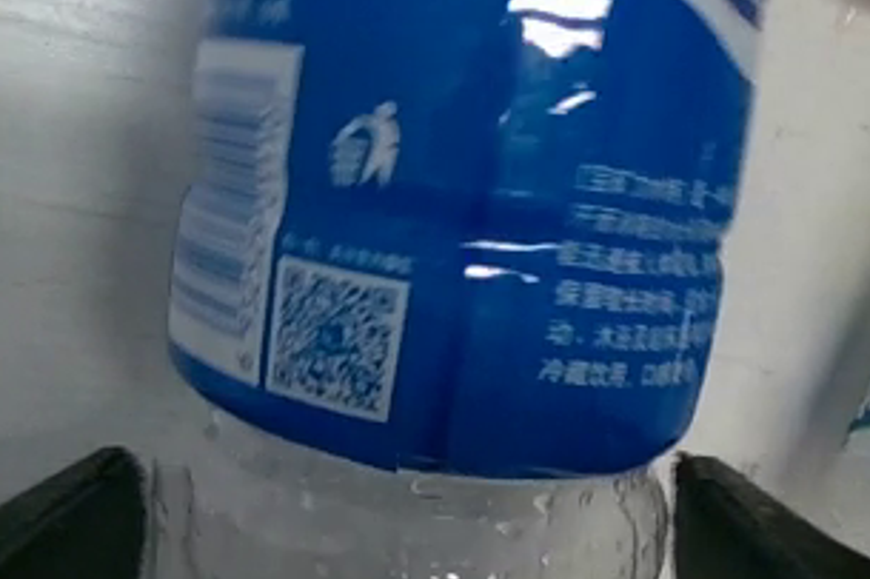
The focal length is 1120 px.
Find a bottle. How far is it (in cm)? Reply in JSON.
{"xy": [474, 72], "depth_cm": 9.8}
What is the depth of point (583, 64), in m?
0.10
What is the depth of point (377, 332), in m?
0.10
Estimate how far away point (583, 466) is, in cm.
11.1
